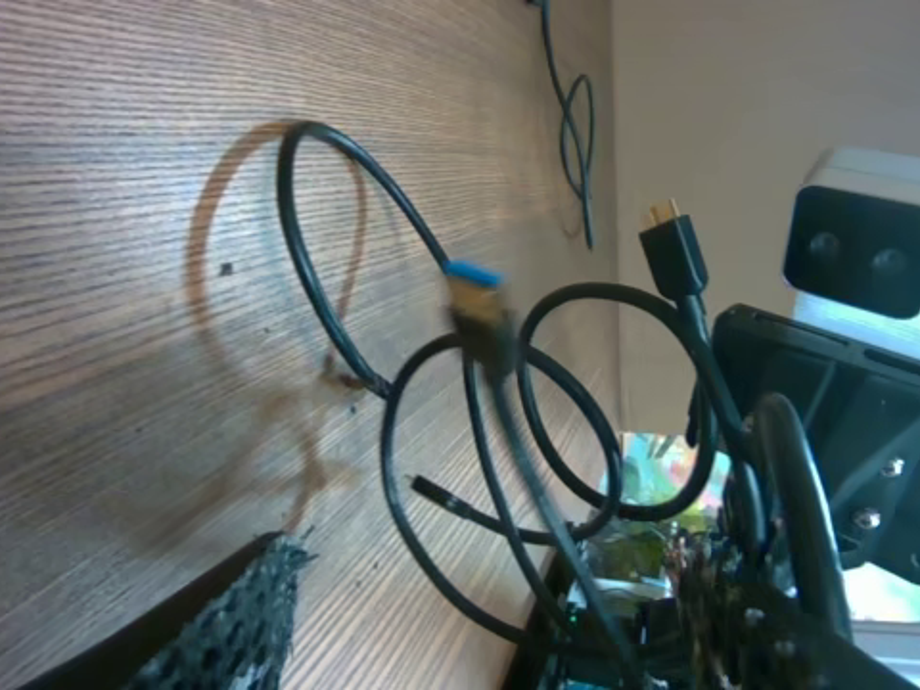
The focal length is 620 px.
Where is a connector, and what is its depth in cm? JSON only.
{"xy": [669, 236], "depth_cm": 15.7}
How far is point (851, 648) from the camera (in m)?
0.06
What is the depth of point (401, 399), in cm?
31.2
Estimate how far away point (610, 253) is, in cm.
86.8
